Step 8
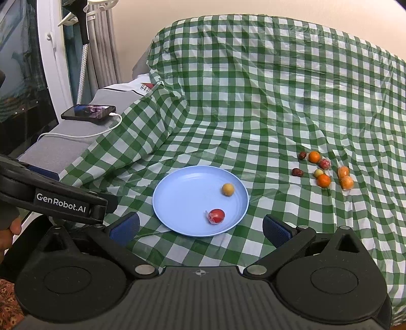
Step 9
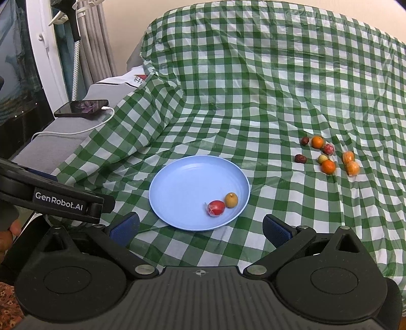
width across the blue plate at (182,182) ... 8 inches.
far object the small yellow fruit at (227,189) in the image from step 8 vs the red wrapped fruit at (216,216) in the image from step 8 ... The small yellow fruit.
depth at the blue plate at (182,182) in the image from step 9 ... 16 inches.
